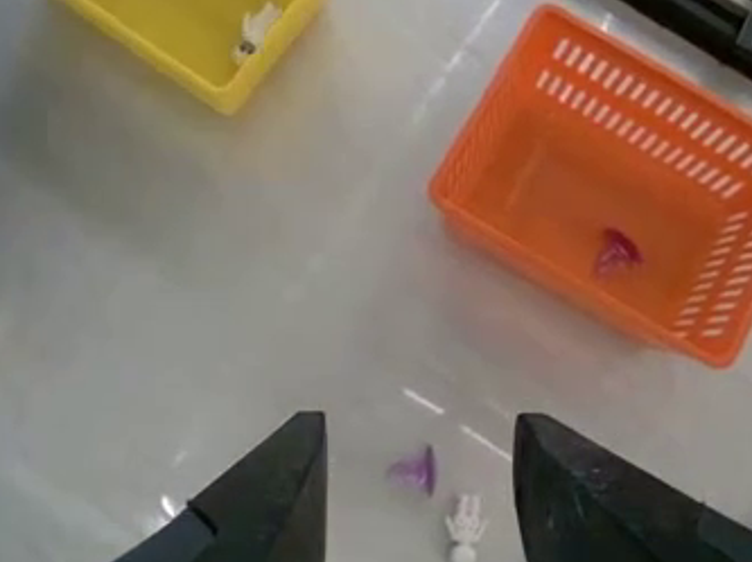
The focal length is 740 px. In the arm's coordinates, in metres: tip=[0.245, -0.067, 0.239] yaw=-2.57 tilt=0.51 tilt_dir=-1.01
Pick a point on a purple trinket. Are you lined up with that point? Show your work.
Purple trinket: at (409, 470)
Where the gripper would land: (384, 445)
Error right in the image ≈ 0.013 m
Error up in the image ≈ -0.012 m
Image right, in the arm's axes = (cos(yaw), sin(yaw)) = (cos(-2.57), sin(-2.57)) = (-0.841, -0.541)
Image up, in the arm's axes = (-sin(yaw), cos(yaw)) = (0.541, -0.841)
Move = error right × image right + error up × image up = 0.013 × (-0.841, -0.541) + (-0.012) × (0.541, -0.841) = (-0.017, 0.003) m
Target = tip + move = (0.245, -0.067) + (-0.017, 0.003) = (0.228, -0.064) m
Distance to move = √((-0.017)² + 0.003²) = 0.017 m
Lined up (within 0.02 m)? 0.017 < 0.02, so yes
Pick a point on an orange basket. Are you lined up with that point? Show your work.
Orange basket: at (631, 177)
Where the gripper would land: (384, 445)
Error right in the image ≈ 0.129 m
Error up in the image ≈ 0.139 m
Image right, in the arm's axes = (cos(yaw), sin(yaw)) = (cos(-2.57), sin(-2.57)) = (-0.841, -0.541)
Image up, in the arm's axes = (-sin(yaw), cos(yaw)) = (0.541, -0.841)
Move = error right × image right + error up × image up = 0.129 × (-0.841, -0.541) + 0.139 × (0.541, -0.841) = (-0.033, -0.187) m
Target = tip + move = (0.245, -0.067) + (-0.033, -0.187) = (0.212, -0.254) m
Distance to move = √((-0.033)² + (-0.187)²) = 0.190 m
Lined up (within 0.02 m)? 0.190 ≥ 0.02, so no
